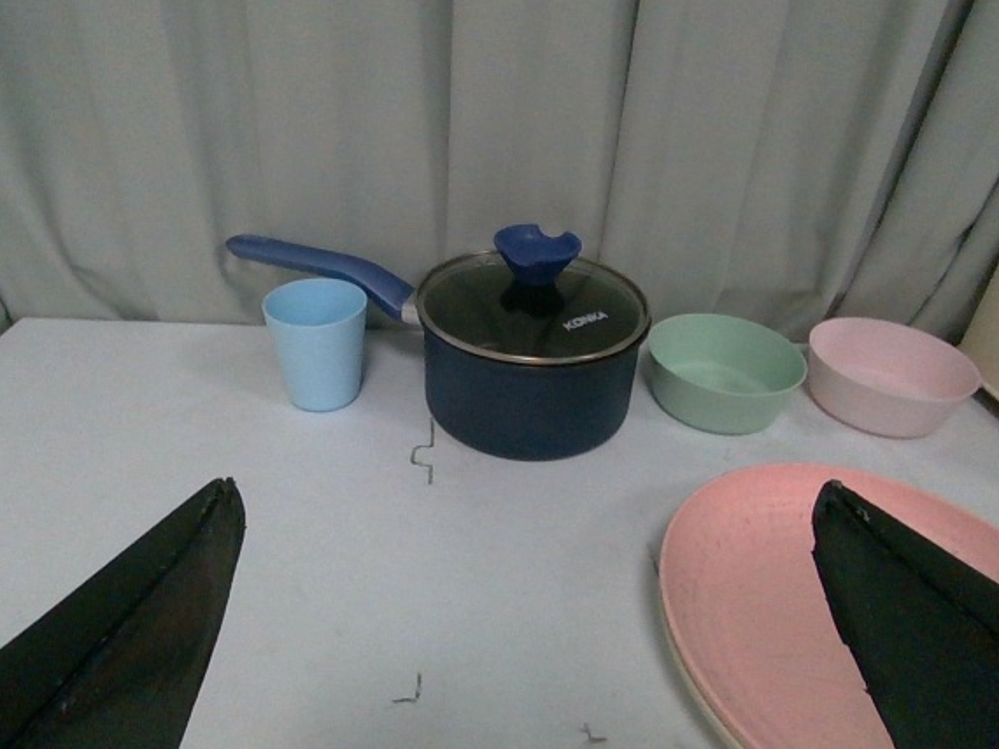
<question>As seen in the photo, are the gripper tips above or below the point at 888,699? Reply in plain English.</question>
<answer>In the photo, the gripper tips are above the point at 888,699.</answer>
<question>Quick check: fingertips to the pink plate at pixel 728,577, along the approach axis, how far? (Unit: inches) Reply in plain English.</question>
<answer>Projected onto the approach axis, the distance from the fingertips to the pink plate at pixel 728,577 comes to 7.9 inches.</answer>
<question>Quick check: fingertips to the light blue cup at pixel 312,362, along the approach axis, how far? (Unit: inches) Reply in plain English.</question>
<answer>Projected onto the approach axis, the distance from the fingertips to the light blue cup at pixel 312,362 comes to 14.1 inches.</answer>
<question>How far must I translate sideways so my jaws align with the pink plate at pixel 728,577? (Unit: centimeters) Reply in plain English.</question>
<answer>To line the gripper up with the pink plate at pixel 728,577, it needs to move 15.1 centimeters right.</answer>
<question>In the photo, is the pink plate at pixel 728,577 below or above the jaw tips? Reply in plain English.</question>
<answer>In the photo, the pink plate at pixel 728,577 is below the jaw tips.</answer>
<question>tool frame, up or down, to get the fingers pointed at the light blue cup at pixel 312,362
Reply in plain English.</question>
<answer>For pointing at the light blue cup at pixel 312,362, the required vertical shift in the gripper's frame is down.</answer>
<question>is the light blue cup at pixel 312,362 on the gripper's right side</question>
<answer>No</answer>
